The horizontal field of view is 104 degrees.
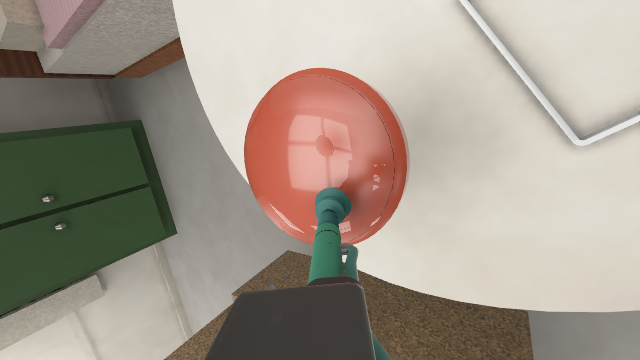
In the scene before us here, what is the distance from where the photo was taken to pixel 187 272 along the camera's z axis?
3125mm

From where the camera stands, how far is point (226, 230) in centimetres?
230.8

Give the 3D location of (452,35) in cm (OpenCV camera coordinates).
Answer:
(18.7, -20.3, 35.7)

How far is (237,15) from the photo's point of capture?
56.0 centimetres

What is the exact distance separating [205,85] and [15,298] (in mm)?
2578

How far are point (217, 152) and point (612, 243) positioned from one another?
6.904 ft

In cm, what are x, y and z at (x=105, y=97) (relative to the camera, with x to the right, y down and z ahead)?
(-236.5, -91.0, 279.3)

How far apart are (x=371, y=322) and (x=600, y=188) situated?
0.627 meters

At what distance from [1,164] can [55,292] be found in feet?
4.779

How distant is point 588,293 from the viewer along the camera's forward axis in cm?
35.7

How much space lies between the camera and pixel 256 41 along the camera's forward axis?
0.552 meters

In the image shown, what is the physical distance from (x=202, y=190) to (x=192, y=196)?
0.225 metres

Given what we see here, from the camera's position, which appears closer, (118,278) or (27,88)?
(27,88)

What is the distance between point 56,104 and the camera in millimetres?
2521

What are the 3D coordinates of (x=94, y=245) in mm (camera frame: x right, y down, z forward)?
(-2015, 585, 2263)

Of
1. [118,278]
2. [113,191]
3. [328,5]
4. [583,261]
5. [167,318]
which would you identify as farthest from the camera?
[167,318]

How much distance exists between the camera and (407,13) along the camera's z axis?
0.379 meters

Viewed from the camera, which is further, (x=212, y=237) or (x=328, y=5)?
(x=212, y=237)

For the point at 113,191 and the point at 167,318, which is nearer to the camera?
the point at 113,191

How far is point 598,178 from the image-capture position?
0.317 m

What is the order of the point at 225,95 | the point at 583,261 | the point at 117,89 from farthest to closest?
the point at 117,89 > the point at 225,95 > the point at 583,261

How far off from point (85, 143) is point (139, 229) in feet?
2.994

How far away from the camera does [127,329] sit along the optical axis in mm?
3076
